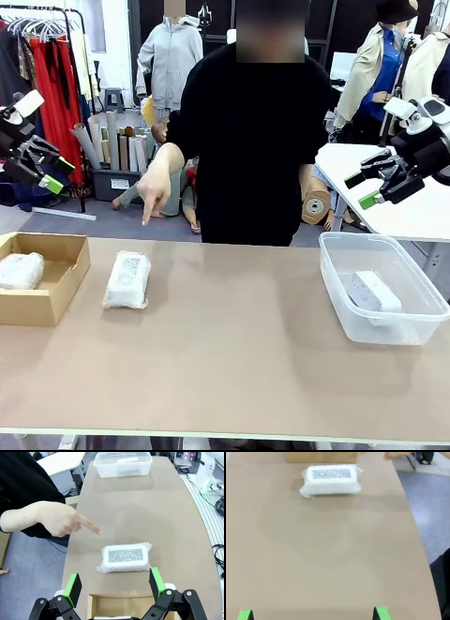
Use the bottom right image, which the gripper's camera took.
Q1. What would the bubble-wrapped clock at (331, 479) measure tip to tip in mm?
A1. 151mm

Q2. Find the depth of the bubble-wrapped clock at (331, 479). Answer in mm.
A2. 589mm

